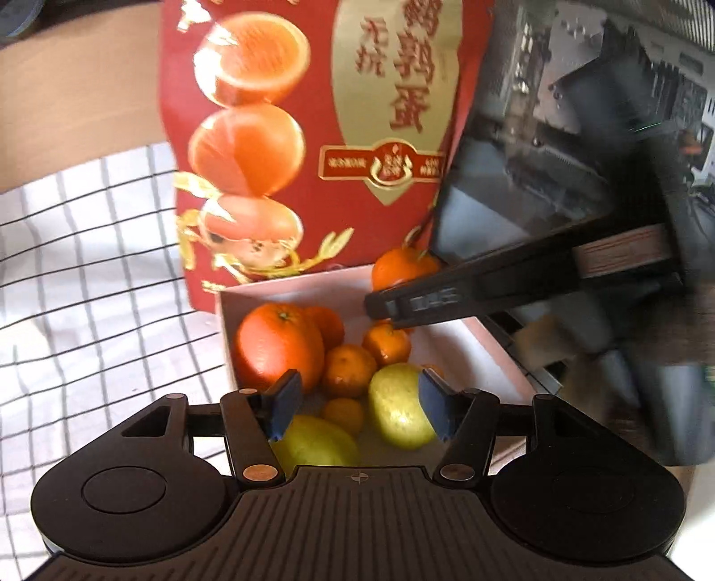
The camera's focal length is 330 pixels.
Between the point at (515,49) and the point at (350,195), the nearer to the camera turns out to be the point at (350,195).
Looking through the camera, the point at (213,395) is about 9.8in away.
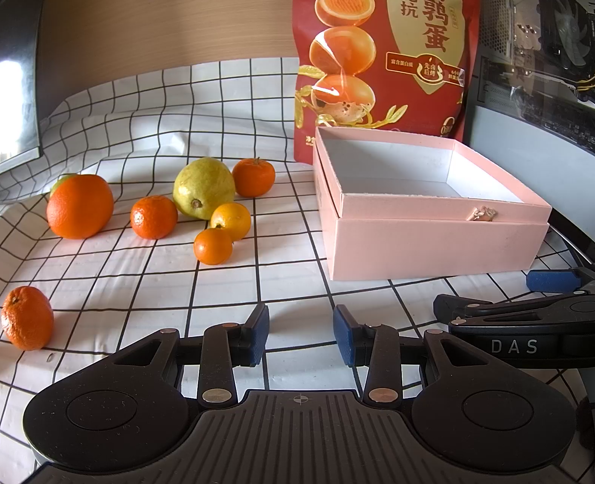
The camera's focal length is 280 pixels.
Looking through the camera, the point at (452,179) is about 13.3in away.
